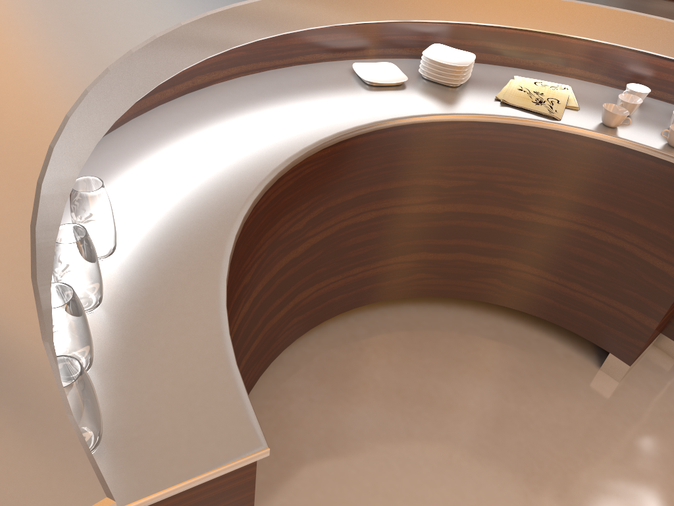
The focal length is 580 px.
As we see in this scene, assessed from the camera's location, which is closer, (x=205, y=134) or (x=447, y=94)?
(x=205, y=134)

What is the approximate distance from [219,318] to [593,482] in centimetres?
136

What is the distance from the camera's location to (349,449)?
1.71 m

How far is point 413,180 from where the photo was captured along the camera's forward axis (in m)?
1.77

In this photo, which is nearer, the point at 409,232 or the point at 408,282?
the point at 409,232

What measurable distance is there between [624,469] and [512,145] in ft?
3.41

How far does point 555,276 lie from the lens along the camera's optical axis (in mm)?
2003

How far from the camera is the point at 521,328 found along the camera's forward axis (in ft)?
7.21

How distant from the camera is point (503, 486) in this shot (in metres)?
1.68

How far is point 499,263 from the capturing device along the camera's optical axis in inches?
80.2

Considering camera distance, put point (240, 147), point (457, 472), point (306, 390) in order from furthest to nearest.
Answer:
1. point (306, 390)
2. point (457, 472)
3. point (240, 147)

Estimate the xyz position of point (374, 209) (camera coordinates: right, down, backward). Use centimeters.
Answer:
(12, -13, -178)

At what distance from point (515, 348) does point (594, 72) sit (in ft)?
3.24

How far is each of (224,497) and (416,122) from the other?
1.13m

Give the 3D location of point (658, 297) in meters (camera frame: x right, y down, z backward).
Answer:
(1.01, 0.14, -1.82)

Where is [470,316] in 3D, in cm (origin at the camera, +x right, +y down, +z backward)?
(51, 24, -221)

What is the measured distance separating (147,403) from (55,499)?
399 millimetres

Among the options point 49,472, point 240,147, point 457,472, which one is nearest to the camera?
point 49,472

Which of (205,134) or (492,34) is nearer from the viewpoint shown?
(205,134)

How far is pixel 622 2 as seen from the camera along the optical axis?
1729 mm

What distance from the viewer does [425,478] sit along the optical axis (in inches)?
65.8

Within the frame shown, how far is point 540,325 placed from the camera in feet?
7.28

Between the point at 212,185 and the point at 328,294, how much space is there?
2.50 ft
